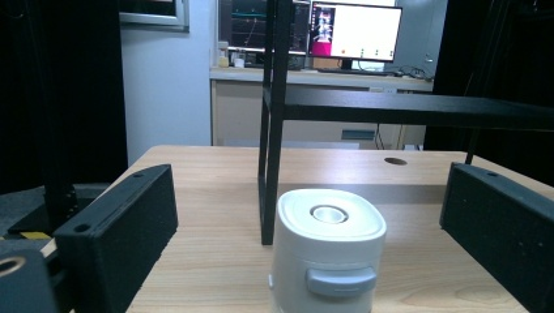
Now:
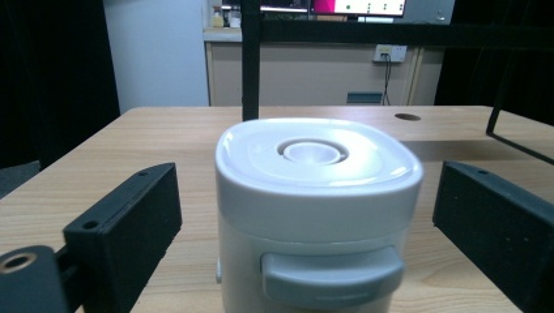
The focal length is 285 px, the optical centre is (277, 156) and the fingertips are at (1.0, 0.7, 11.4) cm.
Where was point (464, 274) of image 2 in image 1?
[432, 296]
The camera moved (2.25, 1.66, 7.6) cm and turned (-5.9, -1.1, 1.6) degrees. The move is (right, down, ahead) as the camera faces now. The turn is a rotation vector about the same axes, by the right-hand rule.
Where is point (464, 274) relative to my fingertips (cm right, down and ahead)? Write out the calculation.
Match in image 1: (432, 296)
Lens distortion: small
Corrected for the turn = (432, 296) rotated by (5.9, 1.1, -1.6) degrees = (436, 258)
Shift in x = 436 - 464 = -28 px
Pixels from centre = 436 - 277 = 159 px
Depth = (focal length × move right - pixels from centre × move ahead) / shift = (285 × 2.25 - 159 × 7.6) / (-28) = (641.25 - 1208.4) / (-28) = -567.15 / (-28) = 20.3 cm
Right of the camera ≈ 13.5 cm
Down from the camera ≈ 8.5 cm
Offset = (right, down, depth) - fingertips = (13.5, 8.5, 20.3) - (1.0, 0.7, 11.4) = (12.5, 7.8, 8.9) cm
Between the fingers? no
